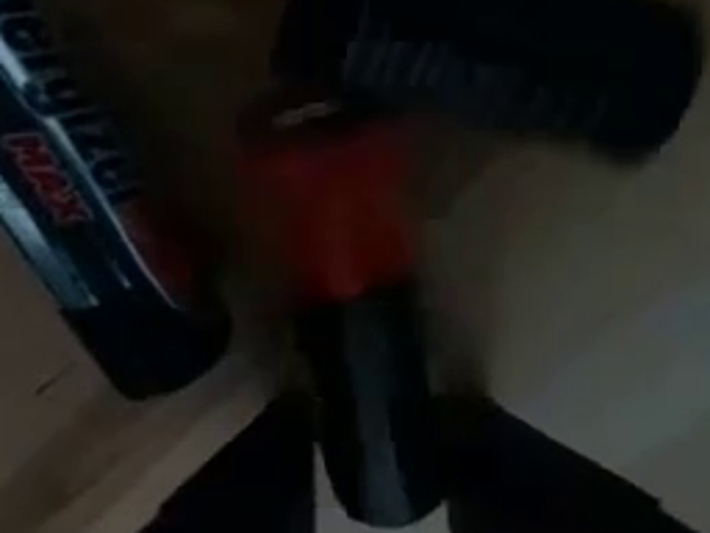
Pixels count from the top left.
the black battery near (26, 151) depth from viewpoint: 67 mm
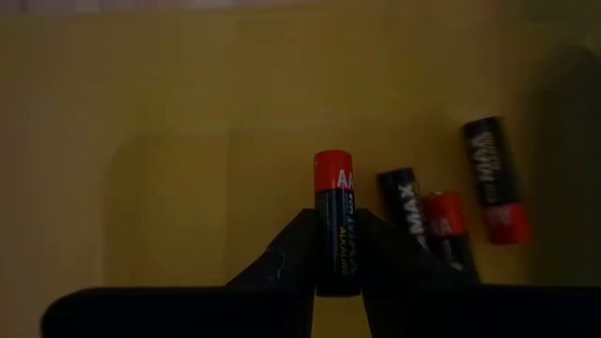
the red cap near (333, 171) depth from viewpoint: 93 mm
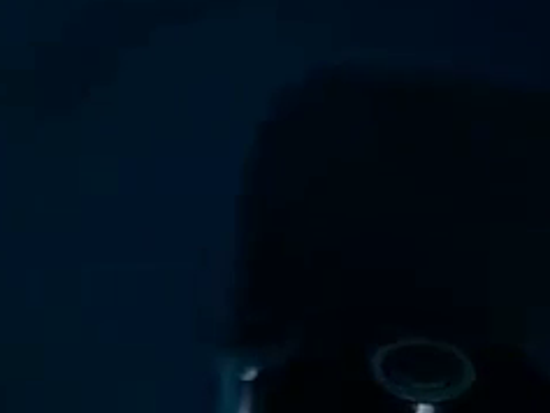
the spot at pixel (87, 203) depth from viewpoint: 113 mm
